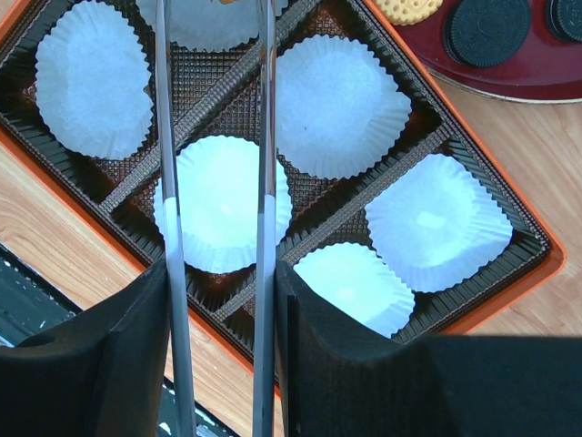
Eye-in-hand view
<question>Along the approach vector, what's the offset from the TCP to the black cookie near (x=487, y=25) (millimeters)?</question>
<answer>In the gripper's forward direction, the gap from the tips to the black cookie near (x=487, y=25) measures 151 millimeters.</answer>
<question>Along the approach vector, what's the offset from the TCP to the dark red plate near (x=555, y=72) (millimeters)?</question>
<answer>In the gripper's forward direction, the gap from the tips to the dark red plate near (x=555, y=72) measures 143 millimeters.</answer>
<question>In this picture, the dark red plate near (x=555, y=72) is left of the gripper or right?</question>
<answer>Compared with the jaws, the dark red plate near (x=555, y=72) is off to the right.</answer>
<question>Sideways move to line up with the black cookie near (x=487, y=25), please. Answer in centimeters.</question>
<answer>The sideways correction needed to align the end effector with the black cookie near (x=487, y=25) is 15.1 centimeters right.</answer>
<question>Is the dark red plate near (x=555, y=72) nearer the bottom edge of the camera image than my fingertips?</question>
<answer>No.</answer>
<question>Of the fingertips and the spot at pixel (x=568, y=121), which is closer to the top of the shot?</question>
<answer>The spot at pixel (x=568, y=121) is nearer the top of the shot than the fingertips.</answer>
